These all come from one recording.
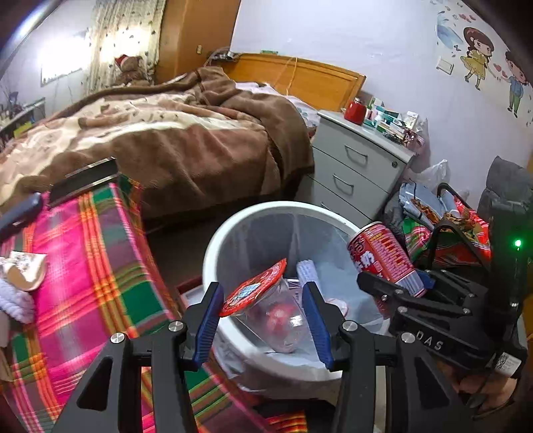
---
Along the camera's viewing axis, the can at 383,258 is 163mm out.
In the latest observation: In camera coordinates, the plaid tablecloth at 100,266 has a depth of 172mm.
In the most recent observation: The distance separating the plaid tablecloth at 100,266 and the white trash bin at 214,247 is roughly 137mm.
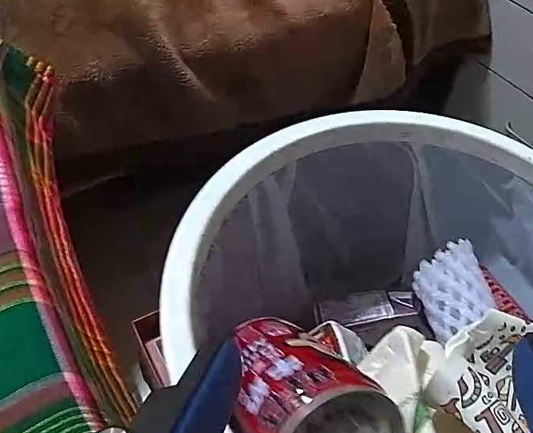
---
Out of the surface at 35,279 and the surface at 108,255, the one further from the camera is the surface at 108,255.
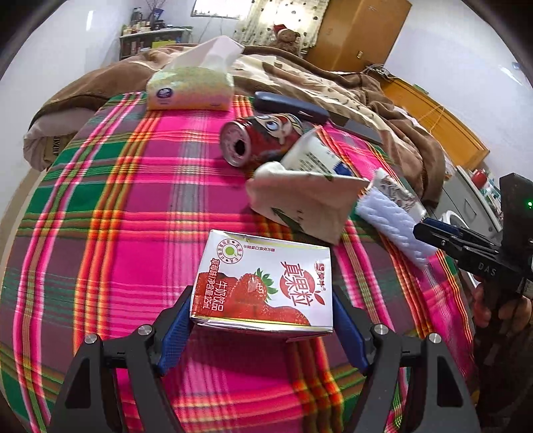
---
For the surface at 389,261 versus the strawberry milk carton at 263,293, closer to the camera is the strawberry milk carton at 263,293.
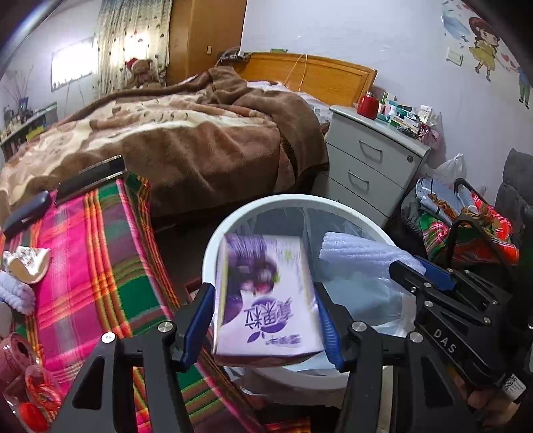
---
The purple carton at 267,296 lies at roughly 97mm from the camera.
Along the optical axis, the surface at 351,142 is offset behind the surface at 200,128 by 117mm.
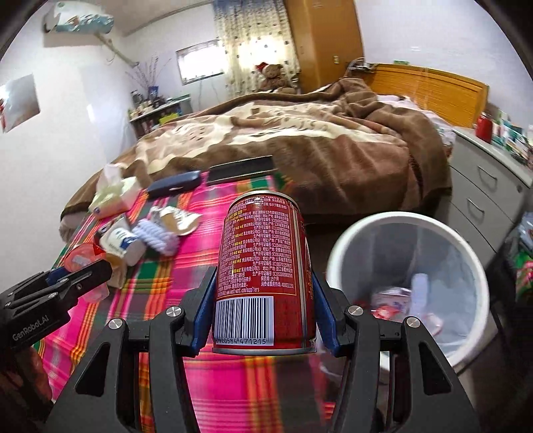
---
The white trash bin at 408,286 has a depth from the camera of 297mm.
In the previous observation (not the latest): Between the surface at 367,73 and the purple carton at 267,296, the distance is 1193mm.
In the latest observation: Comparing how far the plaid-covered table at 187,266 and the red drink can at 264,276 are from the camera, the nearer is the red drink can.
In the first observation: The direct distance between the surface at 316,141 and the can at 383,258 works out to 728mm.
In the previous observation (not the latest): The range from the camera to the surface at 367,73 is 721mm.
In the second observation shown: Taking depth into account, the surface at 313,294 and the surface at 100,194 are 453mm apart.
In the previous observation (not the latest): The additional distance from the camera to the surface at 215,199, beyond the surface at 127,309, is 452mm.
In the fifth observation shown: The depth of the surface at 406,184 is 587mm.
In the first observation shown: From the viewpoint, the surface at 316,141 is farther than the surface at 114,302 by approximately 607mm.
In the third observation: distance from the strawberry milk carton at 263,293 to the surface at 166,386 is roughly 82mm
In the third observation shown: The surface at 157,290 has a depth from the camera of 115mm.
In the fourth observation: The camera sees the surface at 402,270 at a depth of 145mm.
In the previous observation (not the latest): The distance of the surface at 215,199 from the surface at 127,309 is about 484mm.
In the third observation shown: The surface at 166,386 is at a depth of 83mm.
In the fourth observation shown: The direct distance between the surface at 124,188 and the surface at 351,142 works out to 732mm.
